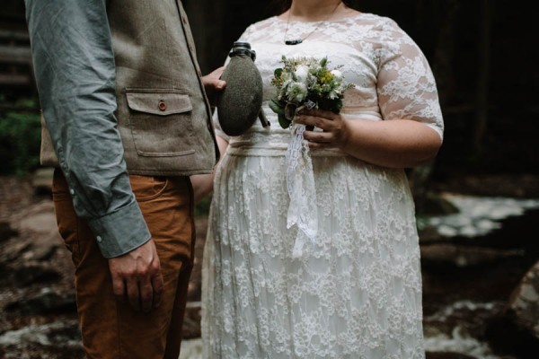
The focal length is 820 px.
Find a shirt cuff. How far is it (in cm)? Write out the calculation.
Pixel: (120, 231)
Opposite edges: (96, 240), (145, 221)
Size in pixels = √((145 - 96)² + (240 - 221)²) = 53 px
Actual size ≈ 11.5 cm
Distance from the camera = focal length × actual size / size in pixels = 820 × 11.5 / 53 = 177.9 cm
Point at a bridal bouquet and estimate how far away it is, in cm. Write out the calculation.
Pixel: (306, 87)
Opposite edges: (270, 100), (343, 77)
Size in pixels = √((343 - 270)² + (100 - 77)²) = 77 px
Actual size ≈ 19.1 cm
Distance from the camera = focal length × actual size / size in pixels = 820 × 19.1 / 77 = 203.4 cm
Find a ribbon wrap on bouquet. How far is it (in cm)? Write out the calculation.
Pixel: (301, 191)
Opposite edges: (297, 125), (301, 254)
Size in pixels = √((301 - 297)² + (254 - 125)²) = 129 px
Actual size ≈ 34.0 cm
Distance from the camera = focal length × actual size / size in pixels = 820 × 34.0 / 129 = 216.1 cm
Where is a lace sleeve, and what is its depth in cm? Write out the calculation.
Pixel: (407, 82)
Opposite edges: (386, 22), (441, 138)
Size in pixels = √((441 - 386)² + (138 - 22)²) = 128 px
Actual size ≈ 35.0 cm
Distance from the camera = focal length × actual size / size in pixels = 820 × 35.0 / 128 = 224.2 cm
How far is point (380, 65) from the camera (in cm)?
225.9
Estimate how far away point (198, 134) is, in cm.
198.4
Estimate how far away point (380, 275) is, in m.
2.249
